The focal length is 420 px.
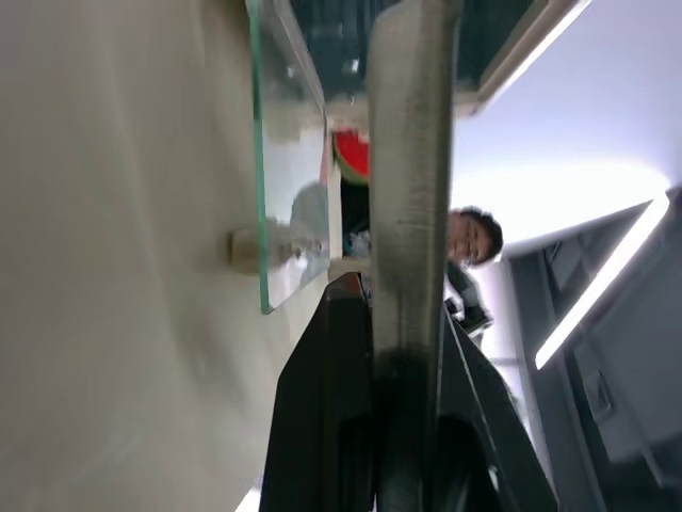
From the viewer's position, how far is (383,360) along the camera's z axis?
2.34 inches

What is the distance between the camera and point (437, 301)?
0.057 meters

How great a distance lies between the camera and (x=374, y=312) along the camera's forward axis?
0.059m

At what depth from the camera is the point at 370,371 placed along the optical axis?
0.063 metres

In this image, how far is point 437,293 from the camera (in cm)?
5.7

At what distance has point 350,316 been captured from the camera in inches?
2.84
